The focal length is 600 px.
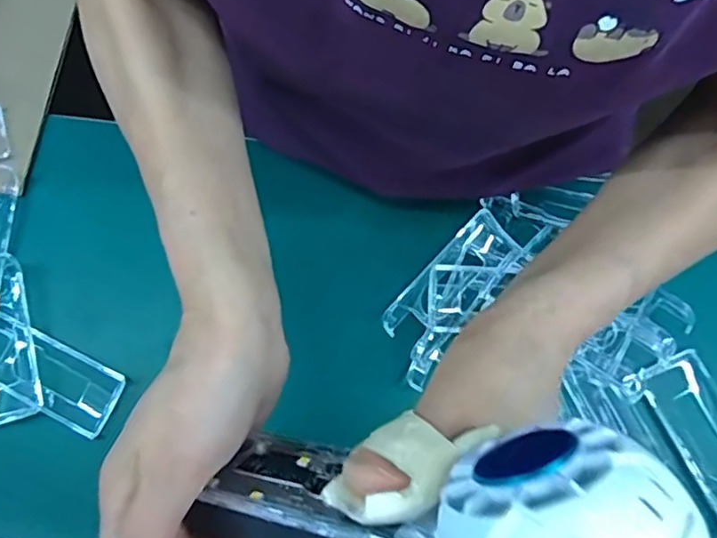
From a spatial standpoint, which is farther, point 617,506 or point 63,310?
point 63,310

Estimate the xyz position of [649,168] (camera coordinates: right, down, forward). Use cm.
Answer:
(13.3, -4.6, 29.0)

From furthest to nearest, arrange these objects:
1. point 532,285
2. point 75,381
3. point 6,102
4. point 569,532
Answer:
point 6,102
point 75,381
point 532,285
point 569,532

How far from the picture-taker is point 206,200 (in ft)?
0.802

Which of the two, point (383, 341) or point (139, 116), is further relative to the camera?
point (383, 341)

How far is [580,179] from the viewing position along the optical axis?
0.438m

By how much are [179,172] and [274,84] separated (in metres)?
0.097

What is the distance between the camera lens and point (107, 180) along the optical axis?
45.5 centimetres

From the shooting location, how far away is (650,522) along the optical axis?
13.9cm

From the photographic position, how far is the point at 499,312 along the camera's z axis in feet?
0.781

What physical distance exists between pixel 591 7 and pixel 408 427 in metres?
0.135

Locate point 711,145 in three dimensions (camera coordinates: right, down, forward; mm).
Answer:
(154, -55, 279)

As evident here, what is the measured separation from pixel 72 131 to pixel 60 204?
0.063 meters

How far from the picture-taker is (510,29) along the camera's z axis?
194mm

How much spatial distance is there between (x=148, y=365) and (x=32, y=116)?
21.2 cm

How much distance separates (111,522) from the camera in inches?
8.58

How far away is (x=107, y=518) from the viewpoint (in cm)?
21.9

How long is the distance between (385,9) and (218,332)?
127 mm

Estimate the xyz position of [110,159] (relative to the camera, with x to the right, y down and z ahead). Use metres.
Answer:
(-0.197, -0.086, 0.460)

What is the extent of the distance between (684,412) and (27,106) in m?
0.515

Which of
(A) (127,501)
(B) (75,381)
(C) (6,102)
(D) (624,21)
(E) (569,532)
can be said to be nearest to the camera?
(E) (569,532)

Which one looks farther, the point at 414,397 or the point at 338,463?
the point at 414,397

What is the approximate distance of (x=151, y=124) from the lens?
25.7 cm
